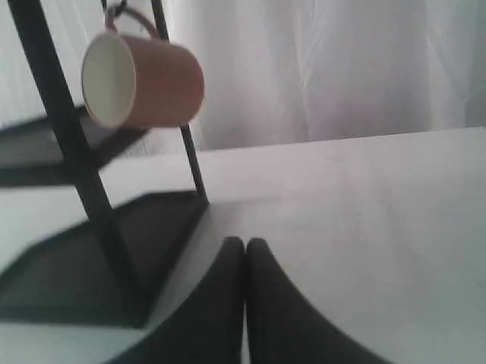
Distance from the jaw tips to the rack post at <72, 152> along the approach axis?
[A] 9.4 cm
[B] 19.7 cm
B
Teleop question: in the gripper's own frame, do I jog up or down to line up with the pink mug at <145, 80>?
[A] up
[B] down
A
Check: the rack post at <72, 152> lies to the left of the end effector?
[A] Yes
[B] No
A
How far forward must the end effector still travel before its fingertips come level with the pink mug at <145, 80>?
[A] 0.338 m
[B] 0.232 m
B
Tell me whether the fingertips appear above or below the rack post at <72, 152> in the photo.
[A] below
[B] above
A
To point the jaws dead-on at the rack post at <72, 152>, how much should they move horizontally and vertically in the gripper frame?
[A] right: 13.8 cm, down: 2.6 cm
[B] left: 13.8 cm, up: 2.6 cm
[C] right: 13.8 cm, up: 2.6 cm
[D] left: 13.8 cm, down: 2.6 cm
D
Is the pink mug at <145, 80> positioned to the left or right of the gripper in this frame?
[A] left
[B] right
A
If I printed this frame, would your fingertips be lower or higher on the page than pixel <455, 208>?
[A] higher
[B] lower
B
